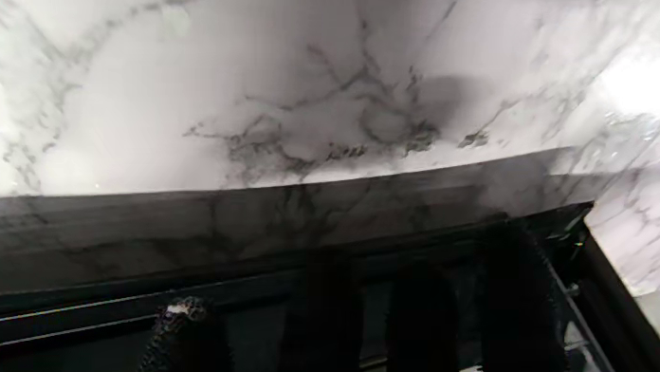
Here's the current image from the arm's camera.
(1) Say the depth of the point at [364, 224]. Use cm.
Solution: It's about 23.1 centimeters away.
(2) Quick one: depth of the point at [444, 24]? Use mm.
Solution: Approximately 155 millimeters.
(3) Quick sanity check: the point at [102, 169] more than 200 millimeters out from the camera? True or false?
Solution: False
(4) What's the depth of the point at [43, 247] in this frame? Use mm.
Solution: It's 183 millimeters away.
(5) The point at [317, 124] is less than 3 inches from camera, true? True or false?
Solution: False
